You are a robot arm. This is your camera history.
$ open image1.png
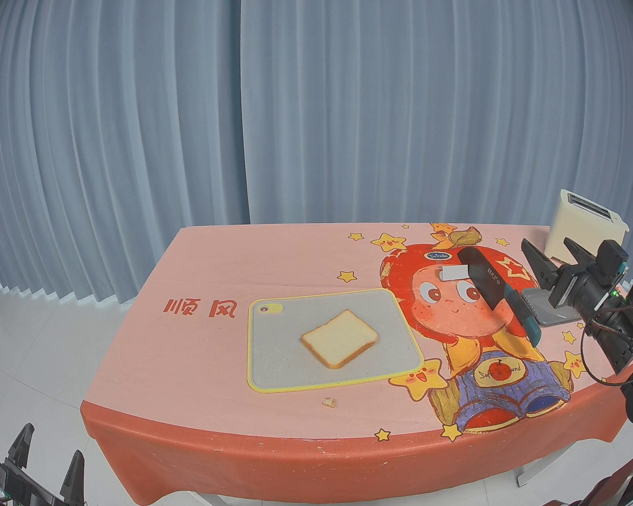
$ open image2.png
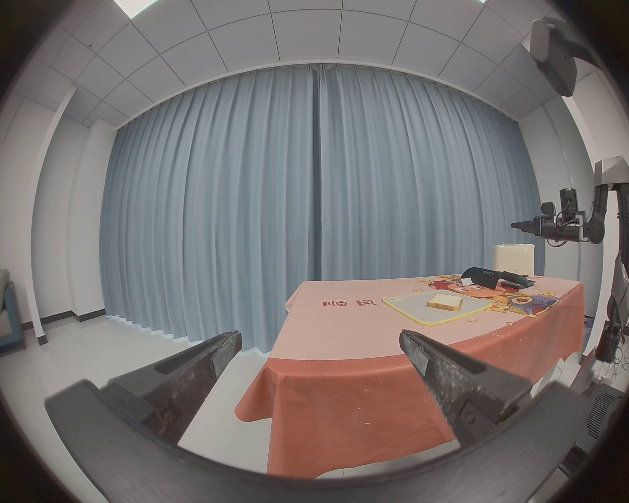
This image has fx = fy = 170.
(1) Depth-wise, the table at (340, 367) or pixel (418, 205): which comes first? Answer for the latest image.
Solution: The table at (340, 367).
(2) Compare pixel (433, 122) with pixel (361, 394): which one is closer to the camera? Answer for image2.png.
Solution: Pixel (361, 394).
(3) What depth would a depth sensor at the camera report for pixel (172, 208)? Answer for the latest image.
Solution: 4.3 feet.
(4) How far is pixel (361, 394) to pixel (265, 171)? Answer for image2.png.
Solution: 4.7 feet.
